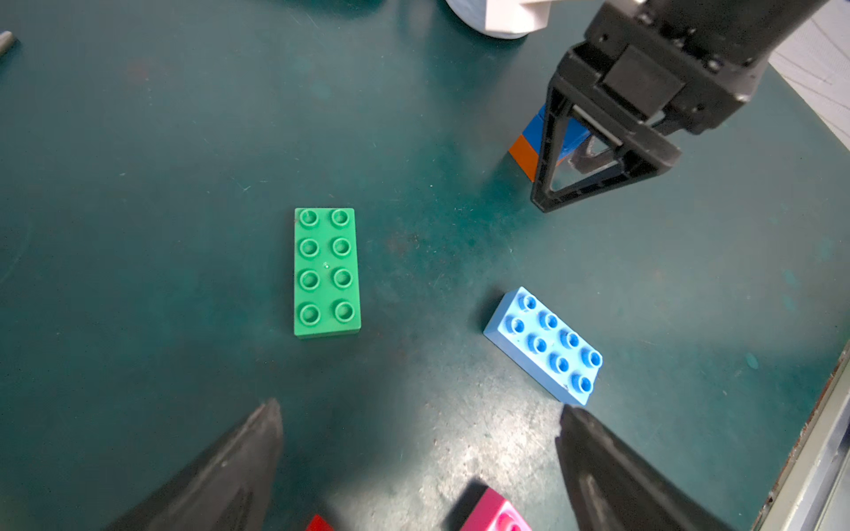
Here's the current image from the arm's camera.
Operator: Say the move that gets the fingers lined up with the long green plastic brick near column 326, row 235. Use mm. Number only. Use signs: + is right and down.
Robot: -51, -27
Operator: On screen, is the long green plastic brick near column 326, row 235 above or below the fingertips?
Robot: above
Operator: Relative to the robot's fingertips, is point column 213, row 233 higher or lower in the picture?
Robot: higher
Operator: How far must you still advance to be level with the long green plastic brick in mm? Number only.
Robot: 84
